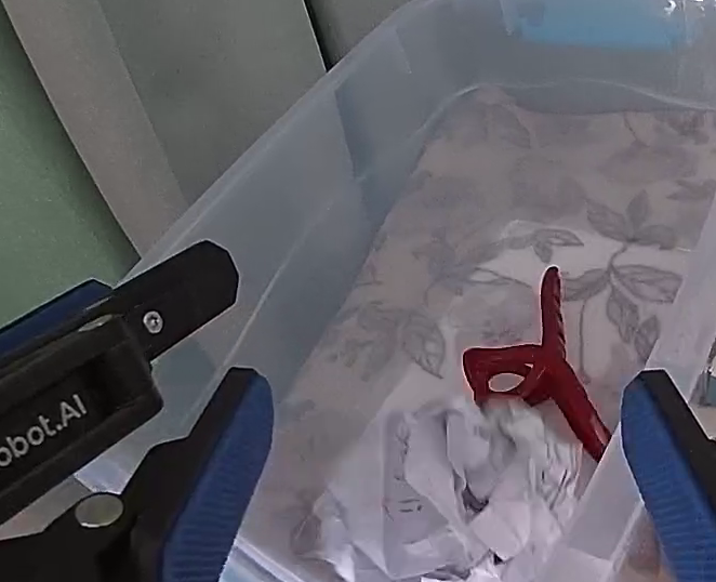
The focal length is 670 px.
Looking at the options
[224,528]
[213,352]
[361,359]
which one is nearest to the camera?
[224,528]

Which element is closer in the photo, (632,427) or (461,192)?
(632,427)

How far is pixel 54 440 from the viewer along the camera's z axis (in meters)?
0.11

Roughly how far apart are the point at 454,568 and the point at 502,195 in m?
0.26

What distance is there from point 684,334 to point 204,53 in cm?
31.0

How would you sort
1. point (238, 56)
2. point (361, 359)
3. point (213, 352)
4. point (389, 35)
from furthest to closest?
point (361, 359) > point (238, 56) > point (389, 35) > point (213, 352)

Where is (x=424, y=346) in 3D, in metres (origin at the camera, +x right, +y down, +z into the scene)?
(0.040, 0.034, 0.401)

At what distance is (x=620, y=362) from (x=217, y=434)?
28.9cm

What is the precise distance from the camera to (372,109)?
1.120 feet

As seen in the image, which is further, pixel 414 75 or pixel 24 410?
pixel 414 75

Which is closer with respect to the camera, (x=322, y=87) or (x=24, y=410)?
(x=24, y=410)

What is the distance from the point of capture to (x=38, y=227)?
389mm

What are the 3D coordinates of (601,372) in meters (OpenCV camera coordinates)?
(0.130, 0.046, 0.342)

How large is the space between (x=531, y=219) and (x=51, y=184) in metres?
0.31

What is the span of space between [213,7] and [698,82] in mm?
266

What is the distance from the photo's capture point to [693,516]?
0.08 m

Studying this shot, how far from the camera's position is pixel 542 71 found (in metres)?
0.34

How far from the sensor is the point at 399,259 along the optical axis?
45.6cm

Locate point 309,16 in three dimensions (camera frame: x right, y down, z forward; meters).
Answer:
(-0.035, -0.180, 0.417)

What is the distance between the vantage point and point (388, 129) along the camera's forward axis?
35.7 centimetres

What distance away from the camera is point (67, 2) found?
0.27 metres

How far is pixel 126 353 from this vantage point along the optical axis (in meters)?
0.12

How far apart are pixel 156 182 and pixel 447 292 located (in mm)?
192
